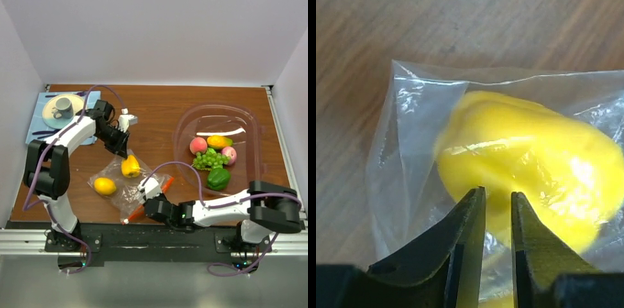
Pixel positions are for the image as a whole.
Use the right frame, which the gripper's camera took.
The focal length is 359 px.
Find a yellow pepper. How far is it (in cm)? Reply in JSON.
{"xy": [534, 169], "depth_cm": 16.0}
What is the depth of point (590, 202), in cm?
17.2
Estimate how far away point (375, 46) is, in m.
0.167
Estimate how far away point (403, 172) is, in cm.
19.4
